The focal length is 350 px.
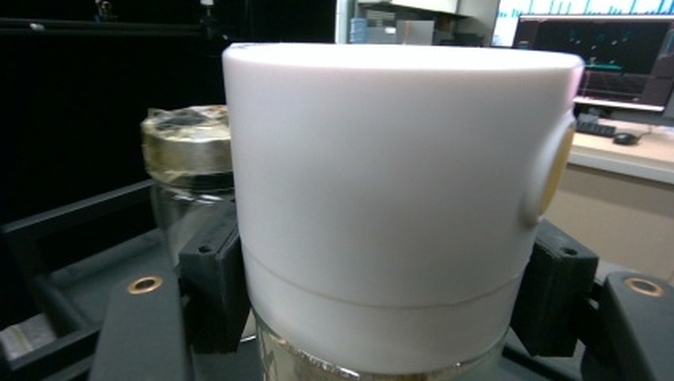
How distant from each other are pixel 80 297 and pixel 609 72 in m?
1.808

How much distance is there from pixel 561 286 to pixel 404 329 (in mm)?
38

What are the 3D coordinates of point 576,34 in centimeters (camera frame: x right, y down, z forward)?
(100.7, -65.8, 143.9)

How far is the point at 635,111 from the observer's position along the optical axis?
1.374m

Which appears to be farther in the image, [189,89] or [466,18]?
[466,18]

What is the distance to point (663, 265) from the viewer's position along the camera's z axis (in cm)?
114.2

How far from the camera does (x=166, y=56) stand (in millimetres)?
1214

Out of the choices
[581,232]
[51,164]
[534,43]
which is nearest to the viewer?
[51,164]

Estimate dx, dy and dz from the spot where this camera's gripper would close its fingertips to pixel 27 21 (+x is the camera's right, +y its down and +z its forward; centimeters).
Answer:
(-80.6, -44.4, 77.8)

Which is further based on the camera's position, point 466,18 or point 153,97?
point 466,18

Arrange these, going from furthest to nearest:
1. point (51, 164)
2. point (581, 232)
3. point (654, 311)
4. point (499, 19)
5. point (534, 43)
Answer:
point (499, 19), point (534, 43), point (581, 232), point (51, 164), point (654, 311)

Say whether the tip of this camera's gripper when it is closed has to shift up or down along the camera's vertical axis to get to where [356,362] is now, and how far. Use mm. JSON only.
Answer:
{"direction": "down", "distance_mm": 26}

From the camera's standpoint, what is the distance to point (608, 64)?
1.382 m

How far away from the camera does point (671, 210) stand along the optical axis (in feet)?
3.578

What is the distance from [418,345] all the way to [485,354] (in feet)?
0.064

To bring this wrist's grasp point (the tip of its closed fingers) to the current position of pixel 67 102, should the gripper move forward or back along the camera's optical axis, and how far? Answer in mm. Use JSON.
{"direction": "forward", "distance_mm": 898}

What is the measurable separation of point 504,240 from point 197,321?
6.6 centimetres

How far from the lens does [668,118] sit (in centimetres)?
131.2

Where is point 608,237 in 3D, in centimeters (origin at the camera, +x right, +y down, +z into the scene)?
(96.6, 16.7, 121.9)

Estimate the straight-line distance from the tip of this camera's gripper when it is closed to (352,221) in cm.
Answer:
5.9

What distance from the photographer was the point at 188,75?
1303 millimetres

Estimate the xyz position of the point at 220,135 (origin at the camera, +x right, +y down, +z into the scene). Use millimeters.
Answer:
(-49, -23, 145)

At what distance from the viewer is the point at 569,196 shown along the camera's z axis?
1.252m

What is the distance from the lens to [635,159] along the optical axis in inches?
43.88

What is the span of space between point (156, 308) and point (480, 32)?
4.870m

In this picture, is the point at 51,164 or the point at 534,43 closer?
the point at 51,164

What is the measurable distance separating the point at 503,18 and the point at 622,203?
350.3 centimetres
